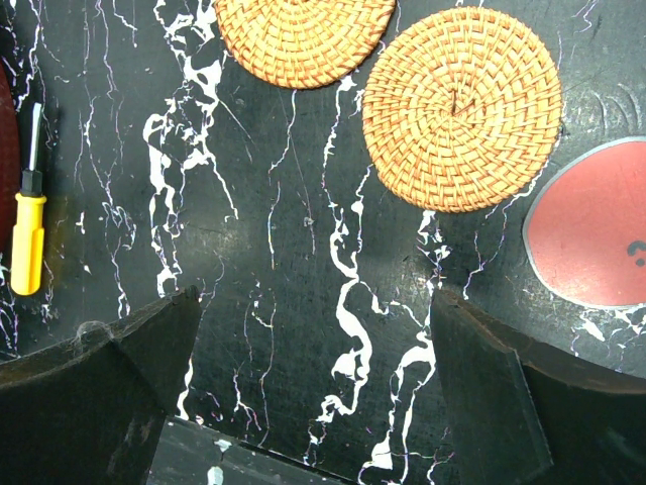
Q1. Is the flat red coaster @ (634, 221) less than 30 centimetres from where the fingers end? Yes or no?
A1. Yes

